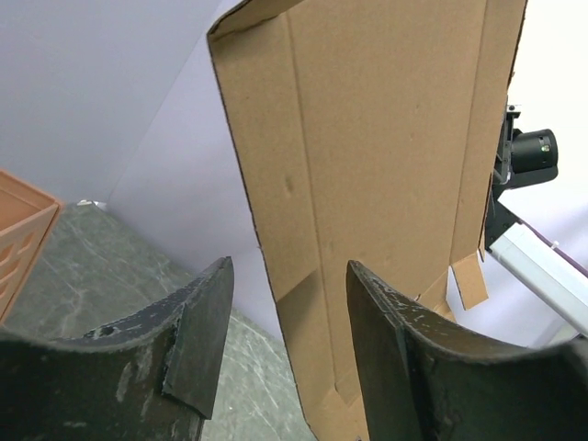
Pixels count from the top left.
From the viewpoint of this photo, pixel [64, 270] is 58cm away.
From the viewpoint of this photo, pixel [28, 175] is 62cm away.
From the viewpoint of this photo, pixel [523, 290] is 76cm away.
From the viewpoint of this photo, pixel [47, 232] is 24cm away.
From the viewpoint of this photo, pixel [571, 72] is 71cm away.
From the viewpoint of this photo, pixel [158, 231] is 85cm away.
